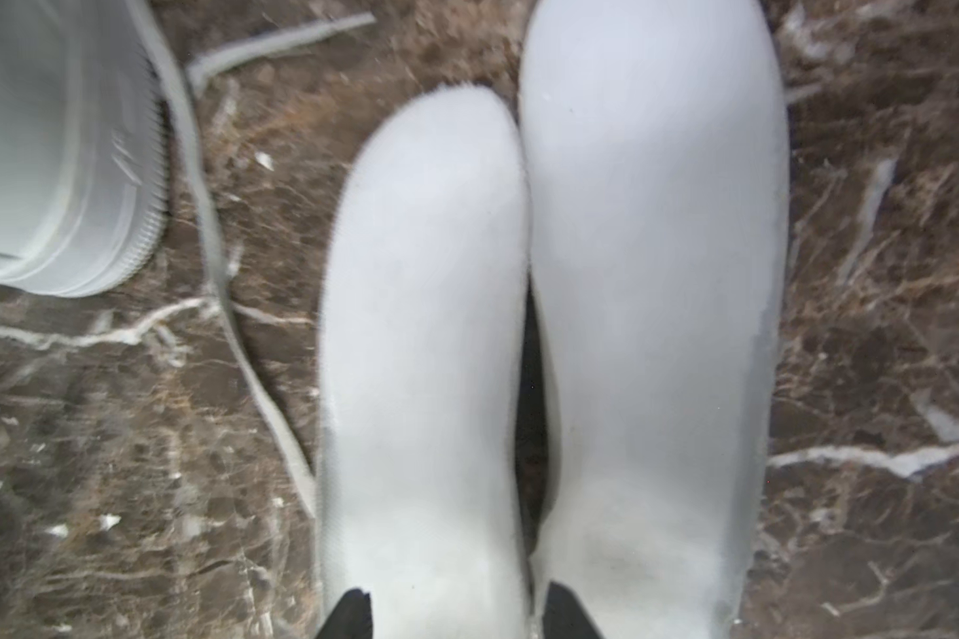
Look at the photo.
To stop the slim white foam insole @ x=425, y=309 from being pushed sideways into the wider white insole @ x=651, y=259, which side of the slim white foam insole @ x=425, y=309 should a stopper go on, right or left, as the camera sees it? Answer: right
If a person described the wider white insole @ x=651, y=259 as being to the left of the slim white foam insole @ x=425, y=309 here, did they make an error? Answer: yes
